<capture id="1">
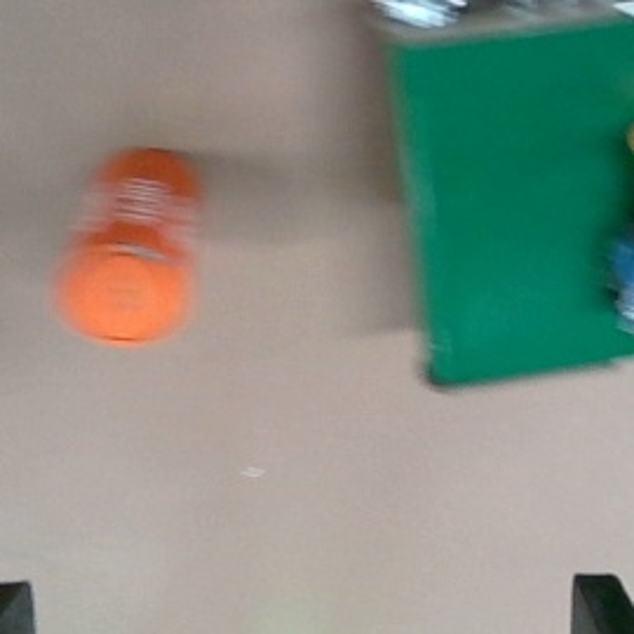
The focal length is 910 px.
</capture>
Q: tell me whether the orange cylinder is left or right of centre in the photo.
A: Left.
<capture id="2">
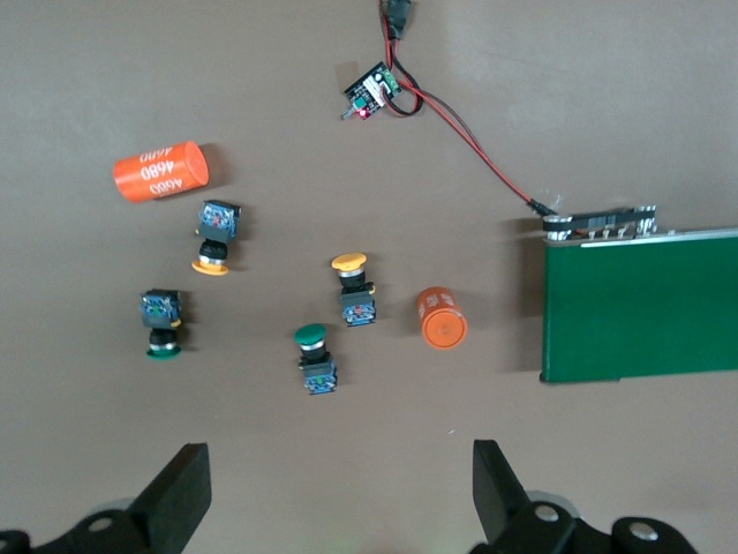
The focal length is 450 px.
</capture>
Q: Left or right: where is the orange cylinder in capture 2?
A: Left.
